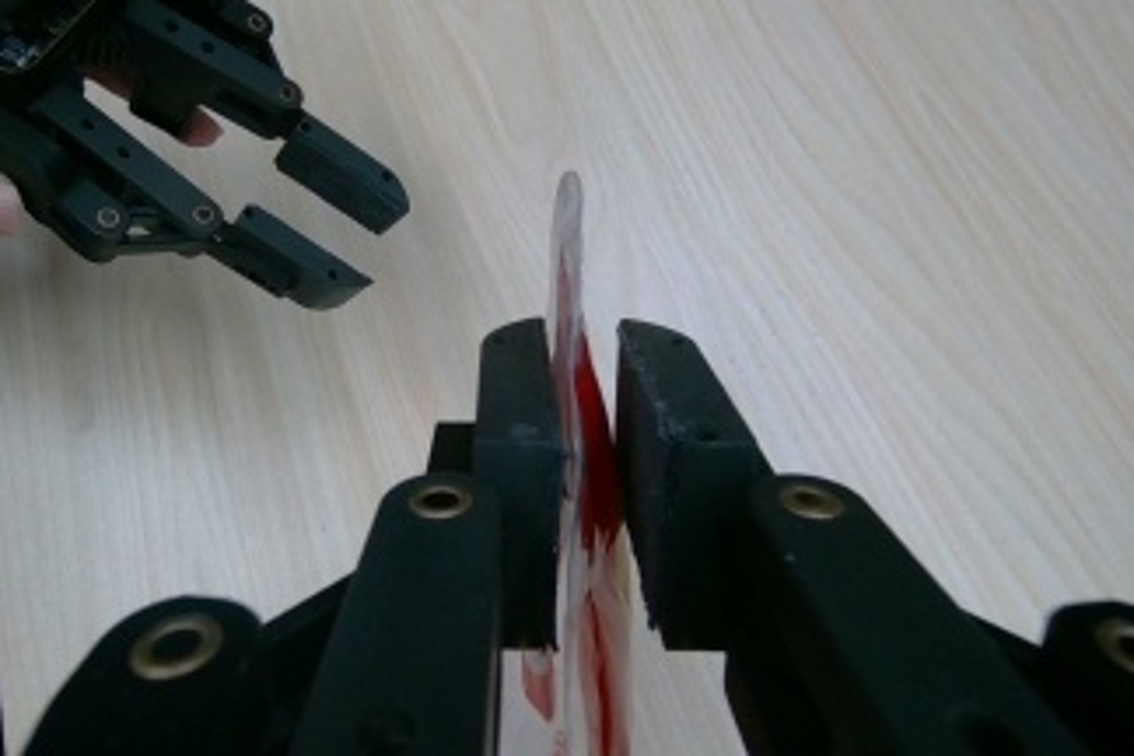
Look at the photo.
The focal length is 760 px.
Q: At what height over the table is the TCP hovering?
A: roughly 16.9 centimeters
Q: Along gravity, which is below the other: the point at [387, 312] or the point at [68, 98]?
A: the point at [387, 312]
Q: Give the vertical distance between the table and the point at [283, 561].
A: roughly 0.0 centimeters
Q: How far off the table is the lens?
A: roughly 27.5 centimeters
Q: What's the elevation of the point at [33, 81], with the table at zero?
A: roughly 12.4 centimeters
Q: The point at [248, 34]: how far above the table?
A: roughly 10.0 centimeters
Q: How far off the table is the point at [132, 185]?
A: roughly 10.9 centimeters
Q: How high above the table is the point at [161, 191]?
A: roughly 10.8 centimeters
